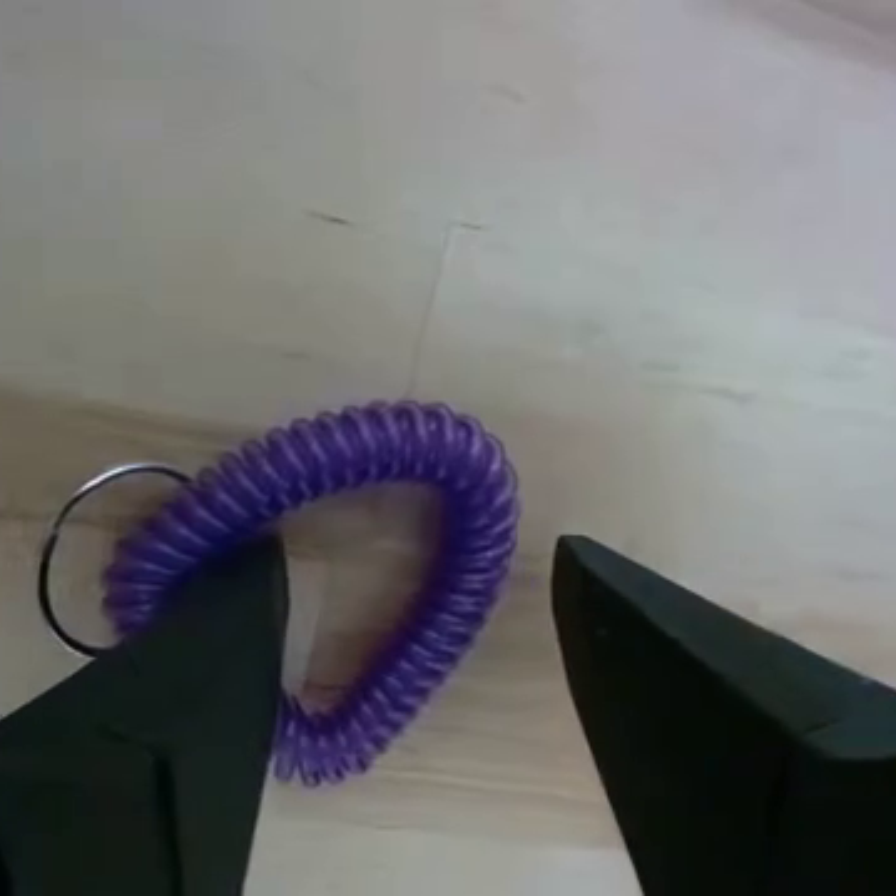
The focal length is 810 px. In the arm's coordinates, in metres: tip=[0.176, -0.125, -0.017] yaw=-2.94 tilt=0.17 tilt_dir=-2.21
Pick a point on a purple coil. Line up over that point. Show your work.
Purple coil: at (362, 561)
Spot straight below the gripper: (435, 580)
Offset right in the picture ≈ -0.010 m
Offset up in the picture ≈ 0.005 m
Picture right, in the arm's axes = (cos(yaw), sin(yaw)) = (cos(-2.94), sin(-2.94)) = (-0.980, -0.200)
Picture up, in the arm's axes = (-sin(yaw), cos(yaw)) = (0.200, -0.980)
Move = offset right · picture right + offset up · picture up = -0.010 · (-0.980, -0.200) + 0.005 · (0.200, -0.980) = (0.011, -0.003) m
Goal = tip + move = (0.176, -0.125) + (0.011, -0.003) = (0.187, -0.128) m
Distance to move = √(0.011² + (-0.003)²) = 0.011 m
Lined up already (within 0.02 m)? 0.011 < 0.02, so yes
